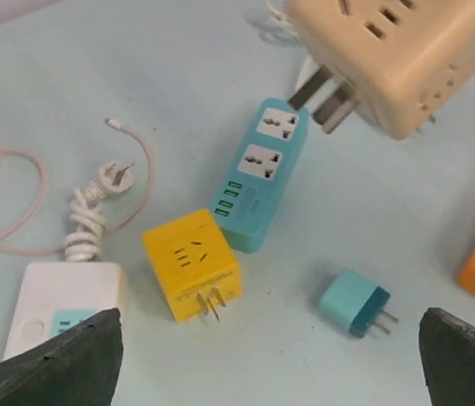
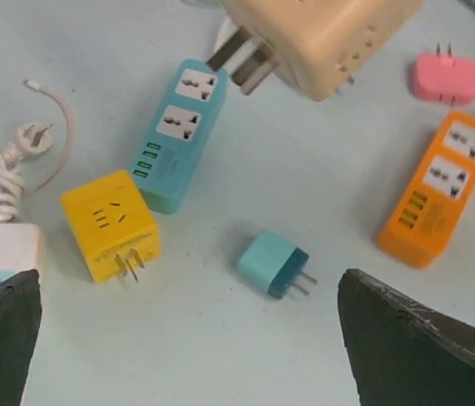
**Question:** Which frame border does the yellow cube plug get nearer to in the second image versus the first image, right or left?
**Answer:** Left

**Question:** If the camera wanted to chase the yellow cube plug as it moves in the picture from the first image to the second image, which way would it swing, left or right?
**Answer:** Left

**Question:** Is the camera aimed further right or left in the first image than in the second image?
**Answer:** Left

